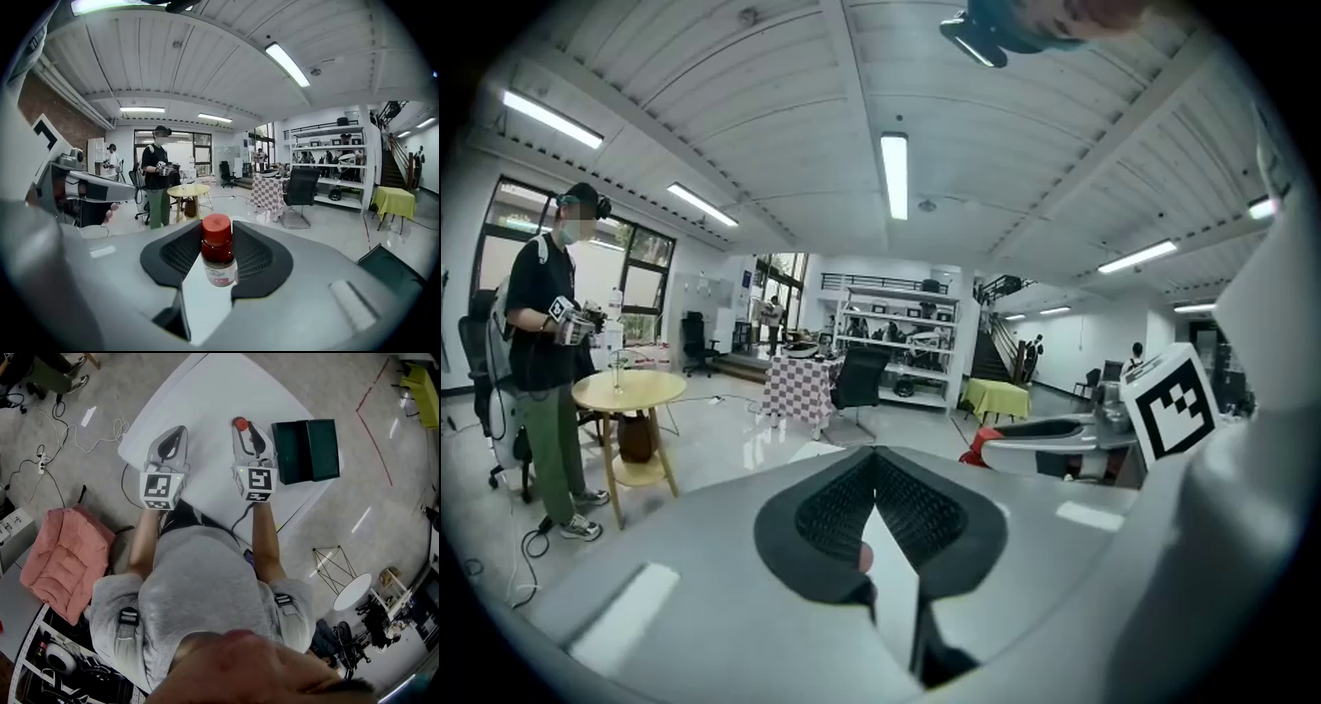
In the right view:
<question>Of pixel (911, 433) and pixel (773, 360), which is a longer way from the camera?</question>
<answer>That would be pixel (911, 433).</answer>
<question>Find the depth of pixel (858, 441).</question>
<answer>Somewhere near 2.01 m.</answer>
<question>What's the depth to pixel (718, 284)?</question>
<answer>It's 3.77 m away.</answer>
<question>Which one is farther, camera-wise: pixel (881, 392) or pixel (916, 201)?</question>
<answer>Pixel (881, 392) is the farther one.</answer>
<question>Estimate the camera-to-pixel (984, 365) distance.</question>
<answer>5.30 m.</answer>
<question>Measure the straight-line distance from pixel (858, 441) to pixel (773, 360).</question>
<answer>Roughly 1.19 m.</answer>
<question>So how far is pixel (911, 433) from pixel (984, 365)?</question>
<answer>Close to 3.92 m.</answer>
